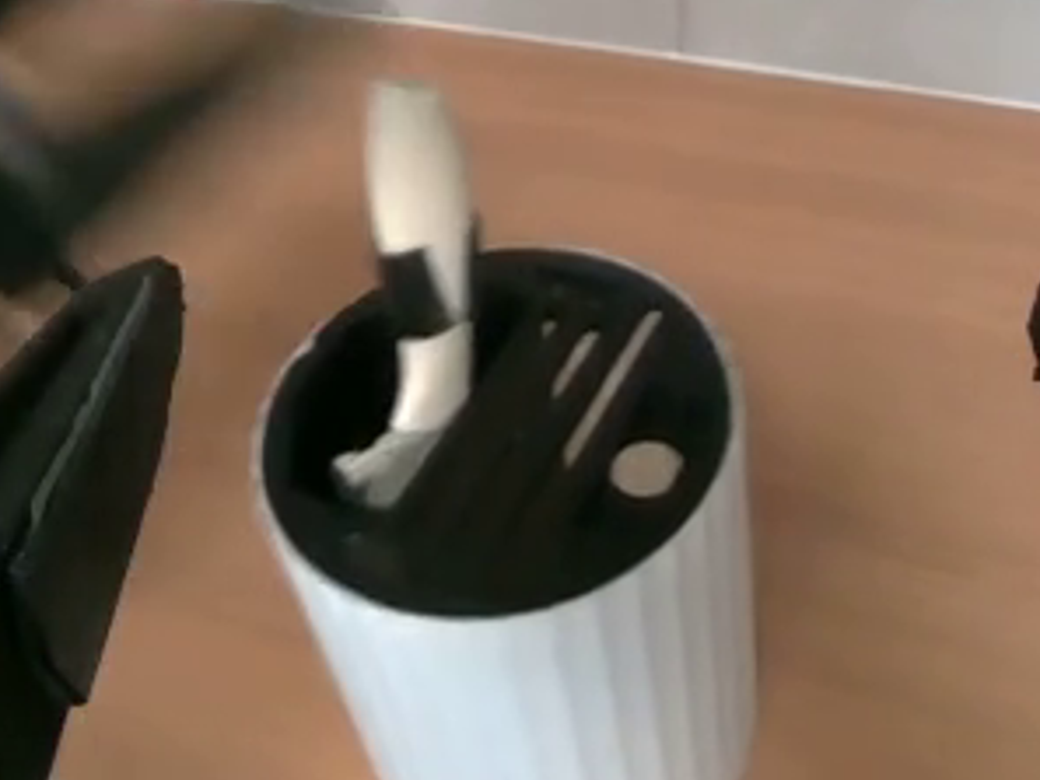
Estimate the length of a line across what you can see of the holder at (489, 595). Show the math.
Actual size ≈ 12.9 cm
Endpoints: (331, 667), (743, 481)
Size in pixels = sqrt((743 - 331)^2 + (667 - 481)^2) = 452 px
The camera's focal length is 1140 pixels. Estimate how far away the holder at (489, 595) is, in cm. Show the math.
Distance = focal length * actual size / size in pixels = 1140 * 12.9 / 452 = 32.5 cm
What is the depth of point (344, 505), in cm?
32.9
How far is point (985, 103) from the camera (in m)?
0.715
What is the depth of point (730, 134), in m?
0.748
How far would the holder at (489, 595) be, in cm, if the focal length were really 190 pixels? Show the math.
Distance = focal length * actual size / size in pixels = 190 * 12.9 / 452 = 5.4 cm
